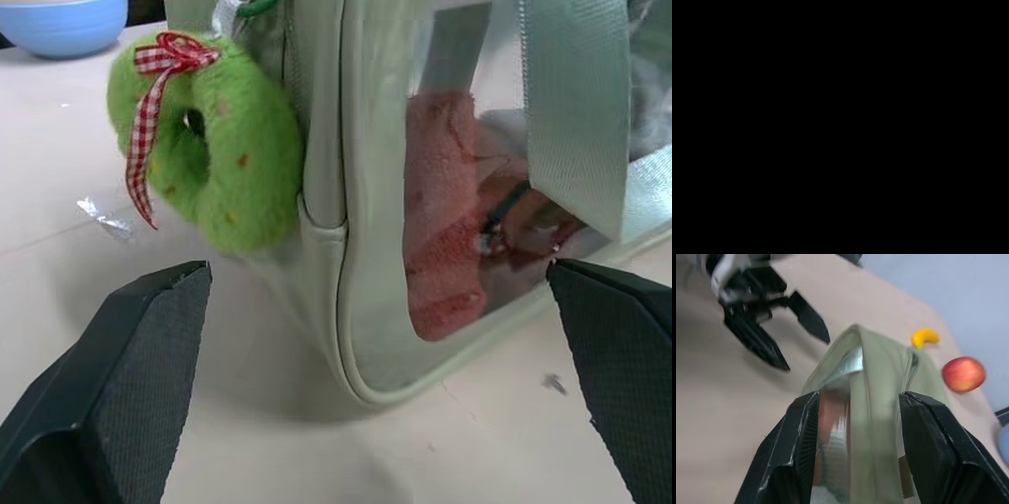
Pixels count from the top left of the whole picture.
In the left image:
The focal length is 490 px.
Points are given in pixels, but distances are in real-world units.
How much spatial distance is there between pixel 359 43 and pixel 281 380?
0.118 meters

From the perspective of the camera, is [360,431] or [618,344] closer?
[618,344]

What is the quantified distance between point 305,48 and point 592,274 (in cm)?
7.4

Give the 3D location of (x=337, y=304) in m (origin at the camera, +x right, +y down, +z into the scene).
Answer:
(0.000, 0.013, 0.126)

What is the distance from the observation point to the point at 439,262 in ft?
0.494

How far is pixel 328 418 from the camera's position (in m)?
0.160

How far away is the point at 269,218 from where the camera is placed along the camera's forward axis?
123 mm

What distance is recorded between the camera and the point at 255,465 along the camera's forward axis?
5.81 inches

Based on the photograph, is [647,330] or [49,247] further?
[49,247]

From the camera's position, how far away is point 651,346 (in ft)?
0.232

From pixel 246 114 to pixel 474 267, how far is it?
0.090 meters

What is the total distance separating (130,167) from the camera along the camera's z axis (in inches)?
5.17

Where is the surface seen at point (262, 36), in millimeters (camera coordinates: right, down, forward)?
(-18, -52, 116)

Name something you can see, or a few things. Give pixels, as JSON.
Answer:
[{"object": "green plush keychain", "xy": [205, 145]}]

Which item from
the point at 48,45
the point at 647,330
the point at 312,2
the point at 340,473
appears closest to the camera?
the point at 647,330

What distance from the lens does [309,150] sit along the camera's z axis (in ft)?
0.364

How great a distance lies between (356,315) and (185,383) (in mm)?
53

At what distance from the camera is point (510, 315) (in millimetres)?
180
